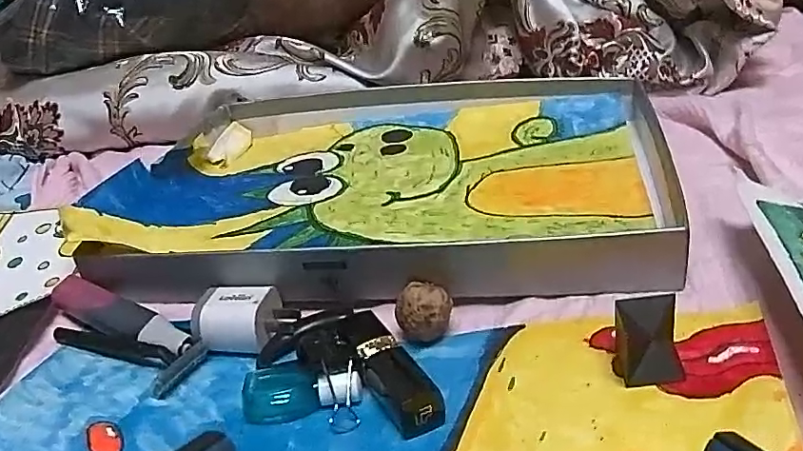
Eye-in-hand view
- How wide is the dark block @ column 645, row 341 where the fingers would close on it? Measure in centimeters. Format: JSON
- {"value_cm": 2.7}
- Looking at the picture, what's the actual width of the nut @ column 426, row 309? Measure in centimeters. Format: JSON
- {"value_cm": 2.7}
- Between the dark block @ column 645, row 341 and the grey tray @ column 383, row 269, what's closest to the camera? Format: JSON
- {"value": "dark block"}
